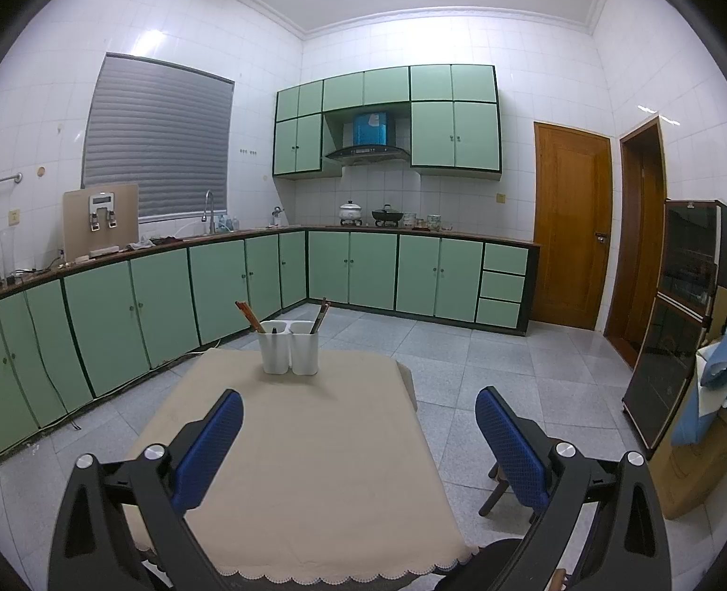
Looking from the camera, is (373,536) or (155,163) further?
(155,163)

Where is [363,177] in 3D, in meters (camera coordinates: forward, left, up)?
(2.988, 0.002, 1.288)

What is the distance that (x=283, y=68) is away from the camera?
2.63 metres

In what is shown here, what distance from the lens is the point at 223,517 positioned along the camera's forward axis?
0.949ft

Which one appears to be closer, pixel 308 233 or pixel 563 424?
pixel 563 424

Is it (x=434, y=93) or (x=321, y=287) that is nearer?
(x=434, y=93)

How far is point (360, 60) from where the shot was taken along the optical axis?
262.9 centimetres

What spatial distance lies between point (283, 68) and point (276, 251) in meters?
2.43

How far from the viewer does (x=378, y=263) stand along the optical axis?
2.59 meters

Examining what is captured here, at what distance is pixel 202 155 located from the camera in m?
2.03

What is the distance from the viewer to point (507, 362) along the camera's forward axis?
1796 millimetres

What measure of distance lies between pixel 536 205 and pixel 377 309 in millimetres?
1892

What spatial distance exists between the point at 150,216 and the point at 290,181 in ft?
6.06

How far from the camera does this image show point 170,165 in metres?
1.77

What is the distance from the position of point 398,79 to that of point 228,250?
2157 millimetres

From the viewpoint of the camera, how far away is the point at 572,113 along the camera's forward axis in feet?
6.29

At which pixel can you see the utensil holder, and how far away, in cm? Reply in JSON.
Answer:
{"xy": [296, 347], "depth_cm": 67.6}

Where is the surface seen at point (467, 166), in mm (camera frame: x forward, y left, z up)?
(2151, -872, 1089)
